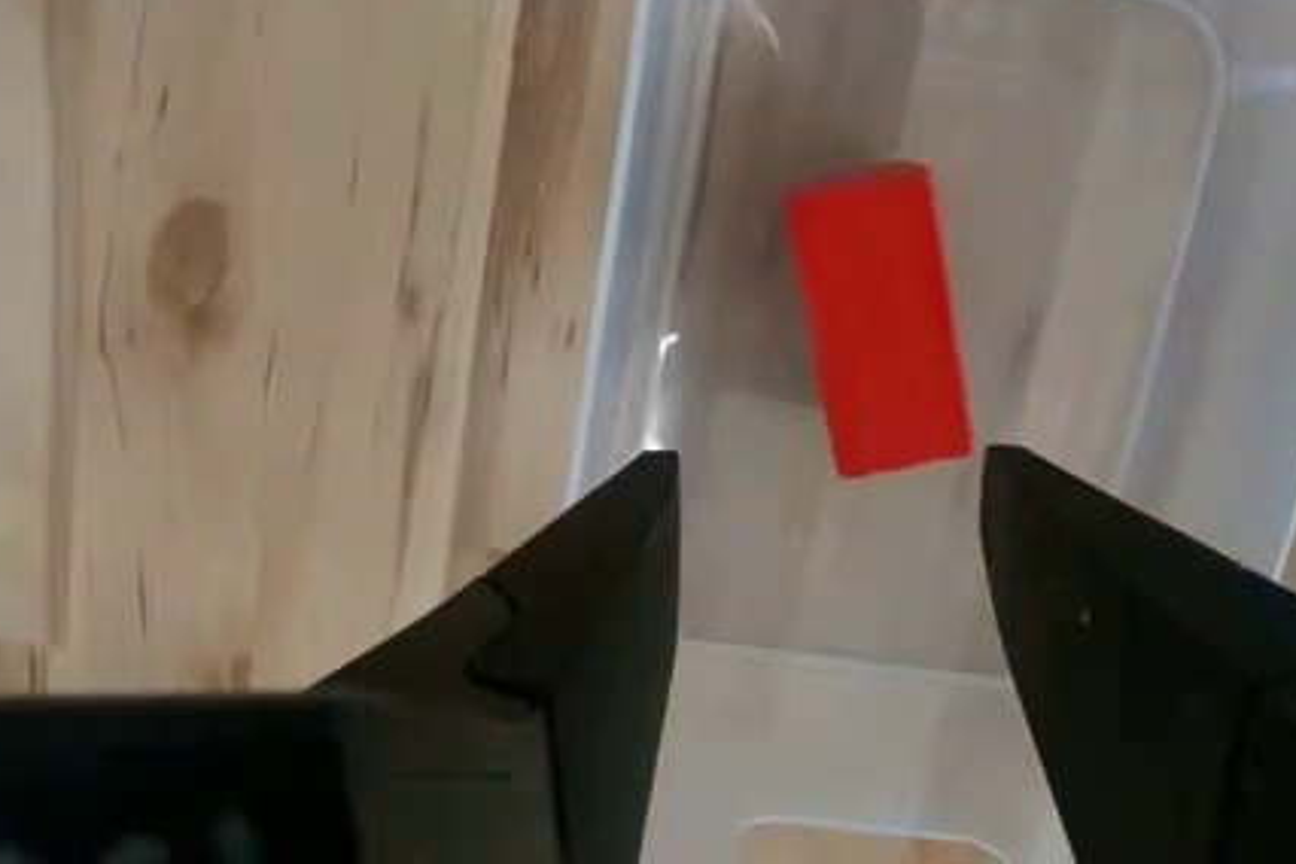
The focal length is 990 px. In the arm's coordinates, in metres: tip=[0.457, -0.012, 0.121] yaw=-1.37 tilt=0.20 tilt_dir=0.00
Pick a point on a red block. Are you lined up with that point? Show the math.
Red block: at (862, 220)
Spot straight below the gripper: (774, 311)
Gap right in the picture ≈ 0.014 m
Gap up in the picture ≈ 0.024 m
Picture right, in the arm's axes = (cos(yaw), sin(yaw)) = (cos(-1.37), sin(-1.37)) = (0.199, -0.980)
Picture up, in the arm's axes = (-sin(yaw), cos(yaw)) = (0.980, 0.199)
Move = gap right * picture right + gap up * picture up = 0.014 * (0.199, -0.980) + 0.024 * (0.980, 0.199) = (0.026, -0.009) m
Goal = tip + move = (0.457, -0.012) + (0.026, -0.009) = (0.483, -0.021) m
Distance to move = sqrt(0.026^2 + (-0.009)^2) = 0.028 m
Lined up (within 0.02 m)? 0.028 >= 0.02, so no
